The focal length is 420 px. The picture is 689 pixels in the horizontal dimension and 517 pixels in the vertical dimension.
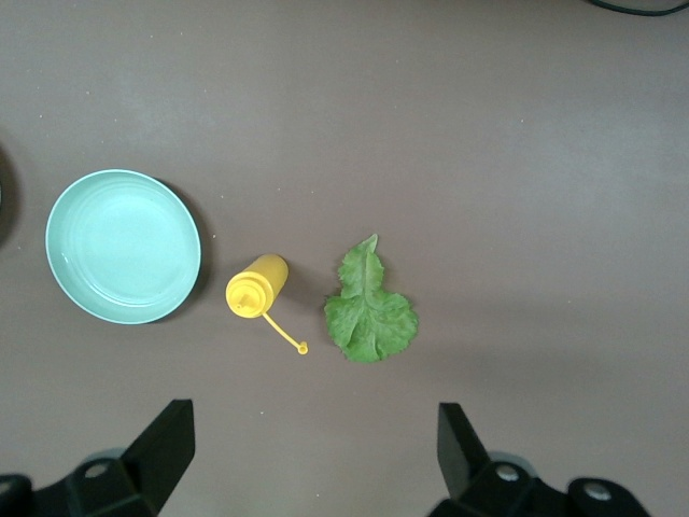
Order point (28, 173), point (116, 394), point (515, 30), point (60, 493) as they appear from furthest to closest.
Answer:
point (116, 394), point (28, 173), point (515, 30), point (60, 493)

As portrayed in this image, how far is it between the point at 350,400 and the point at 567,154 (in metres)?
0.433

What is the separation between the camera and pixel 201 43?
1.664ft

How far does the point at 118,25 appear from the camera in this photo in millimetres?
505

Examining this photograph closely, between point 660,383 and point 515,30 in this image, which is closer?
point 515,30

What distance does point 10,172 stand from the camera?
1.764ft

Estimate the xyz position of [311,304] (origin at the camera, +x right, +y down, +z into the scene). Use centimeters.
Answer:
(-4.8, 5.9, 56.1)

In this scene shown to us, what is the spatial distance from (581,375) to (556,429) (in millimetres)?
86

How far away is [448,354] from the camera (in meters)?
0.569

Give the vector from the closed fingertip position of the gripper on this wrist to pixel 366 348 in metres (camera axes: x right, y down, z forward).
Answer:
(0.036, 0.058, 0.392)

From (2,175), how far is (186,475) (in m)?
0.483

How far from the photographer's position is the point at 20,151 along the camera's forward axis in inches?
20.97

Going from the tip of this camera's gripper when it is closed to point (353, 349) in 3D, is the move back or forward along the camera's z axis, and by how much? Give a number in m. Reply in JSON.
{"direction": "forward", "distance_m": 0.395}

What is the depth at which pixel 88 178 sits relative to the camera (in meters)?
0.511

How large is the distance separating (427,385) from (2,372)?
1.966 ft

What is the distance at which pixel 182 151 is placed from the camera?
1.736 ft

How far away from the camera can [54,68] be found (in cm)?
51.5

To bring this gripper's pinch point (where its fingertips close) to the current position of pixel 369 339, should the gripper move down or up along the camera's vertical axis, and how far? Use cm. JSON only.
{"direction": "down", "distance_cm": 4.6}

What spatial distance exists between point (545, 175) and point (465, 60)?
0.174 m

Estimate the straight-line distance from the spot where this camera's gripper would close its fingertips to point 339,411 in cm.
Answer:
44.9

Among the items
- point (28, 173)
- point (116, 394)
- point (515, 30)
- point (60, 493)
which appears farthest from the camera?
point (116, 394)

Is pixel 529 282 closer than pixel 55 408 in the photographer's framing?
Yes

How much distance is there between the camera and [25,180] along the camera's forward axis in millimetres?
539

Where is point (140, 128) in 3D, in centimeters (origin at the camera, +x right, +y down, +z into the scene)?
(-26.3, -16.7, 52.5)

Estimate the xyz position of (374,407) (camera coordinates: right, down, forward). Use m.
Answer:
(0.038, 0.207, 0.584)

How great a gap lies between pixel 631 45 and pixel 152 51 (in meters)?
0.586

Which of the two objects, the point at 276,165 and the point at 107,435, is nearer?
the point at 276,165
